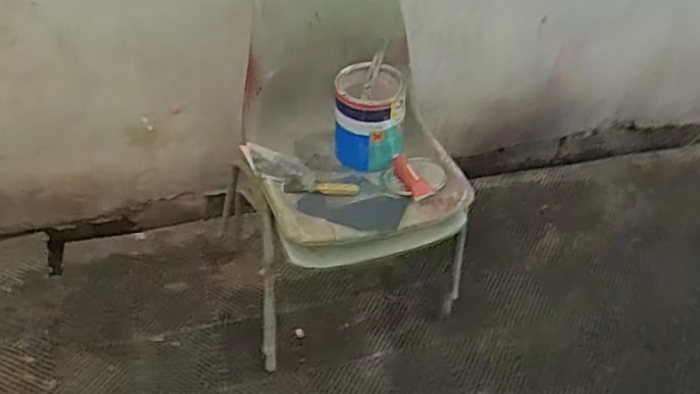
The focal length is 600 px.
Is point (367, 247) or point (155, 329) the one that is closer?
point (367, 247)

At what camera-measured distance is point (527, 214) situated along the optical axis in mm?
2046

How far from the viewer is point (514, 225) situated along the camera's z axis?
2015mm

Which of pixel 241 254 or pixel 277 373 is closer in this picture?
pixel 277 373

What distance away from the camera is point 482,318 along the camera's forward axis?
68.79 inches

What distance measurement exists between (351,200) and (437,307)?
1.950 ft

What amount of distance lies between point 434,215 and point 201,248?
0.840 meters

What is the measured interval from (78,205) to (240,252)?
0.524 meters

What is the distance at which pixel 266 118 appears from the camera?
1469 millimetres

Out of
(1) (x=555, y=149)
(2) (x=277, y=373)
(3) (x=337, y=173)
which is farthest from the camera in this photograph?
(1) (x=555, y=149)

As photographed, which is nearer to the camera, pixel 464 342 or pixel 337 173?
pixel 337 173

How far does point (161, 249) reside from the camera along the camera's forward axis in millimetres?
1873

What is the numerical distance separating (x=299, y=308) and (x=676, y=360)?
108.6 centimetres

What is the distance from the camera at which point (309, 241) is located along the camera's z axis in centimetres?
123.6

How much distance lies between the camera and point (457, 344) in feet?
5.564

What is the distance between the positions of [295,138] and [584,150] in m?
1.425

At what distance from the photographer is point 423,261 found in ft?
5.944

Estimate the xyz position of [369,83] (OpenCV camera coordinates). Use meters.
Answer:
(0.046, -0.265, 1.406)

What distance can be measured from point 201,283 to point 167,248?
19.9 cm

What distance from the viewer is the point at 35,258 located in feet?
5.622

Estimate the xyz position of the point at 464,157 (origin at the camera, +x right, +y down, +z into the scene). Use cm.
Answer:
(44.5, -15.2, 233.7)

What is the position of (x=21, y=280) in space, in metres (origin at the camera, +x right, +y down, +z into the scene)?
(-0.905, 0.229, 1.662)

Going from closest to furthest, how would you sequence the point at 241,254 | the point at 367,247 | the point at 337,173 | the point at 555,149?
the point at 367,247 < the point at 337,173 < the point at 241,254 < the point at 555,149
